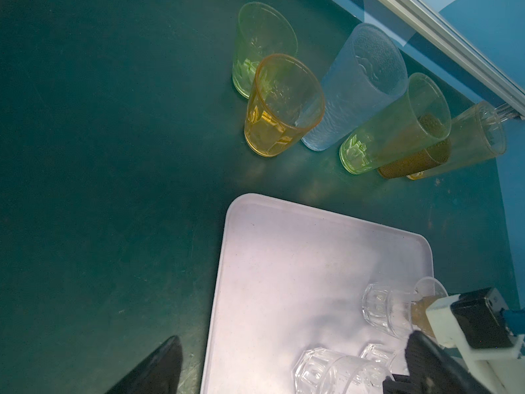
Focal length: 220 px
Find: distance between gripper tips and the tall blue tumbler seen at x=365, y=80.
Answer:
About 9.1 inches.
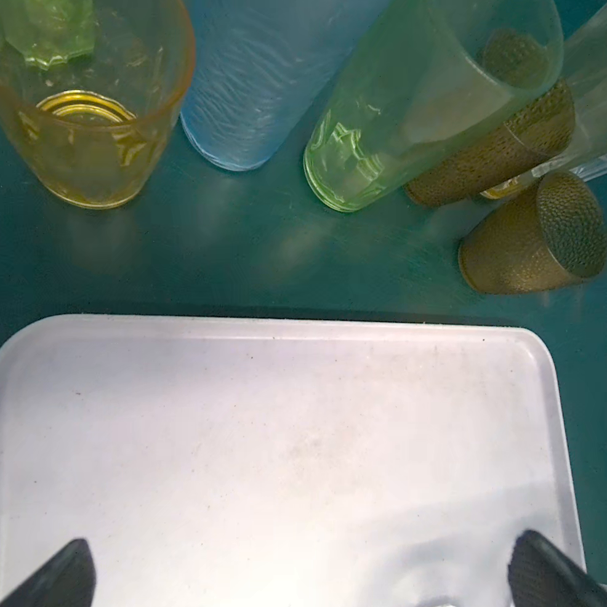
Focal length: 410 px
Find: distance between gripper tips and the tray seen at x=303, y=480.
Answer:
About 6.1 inches.
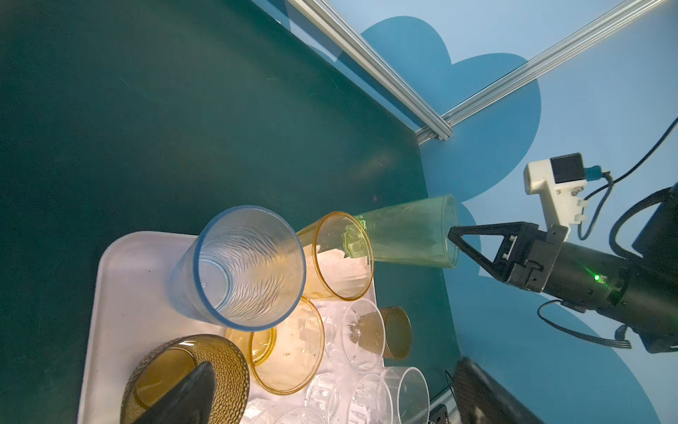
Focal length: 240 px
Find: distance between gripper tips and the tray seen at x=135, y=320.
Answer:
About 8.8 inches.
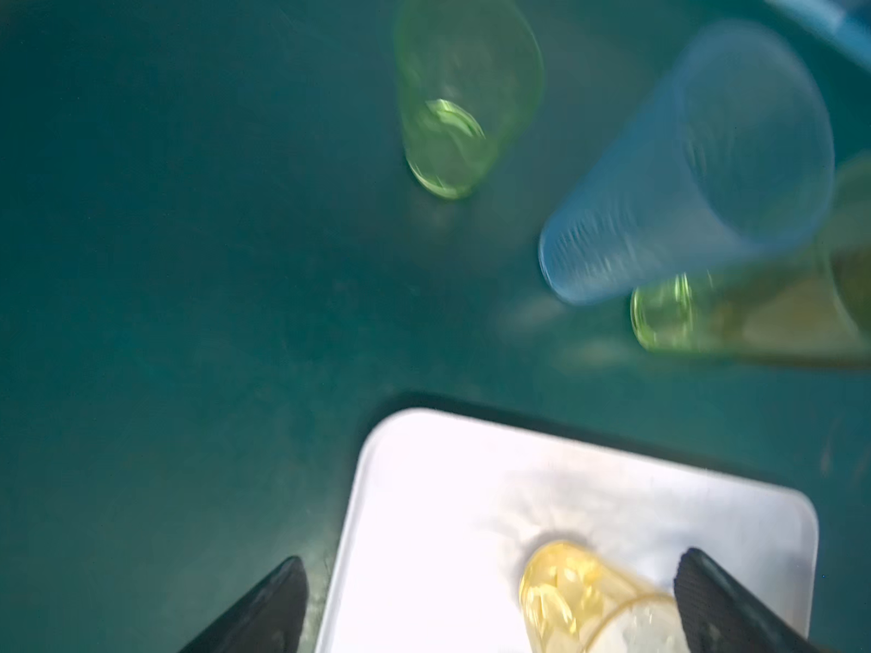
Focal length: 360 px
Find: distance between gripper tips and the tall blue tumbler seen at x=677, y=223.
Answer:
About 5.4 inches.
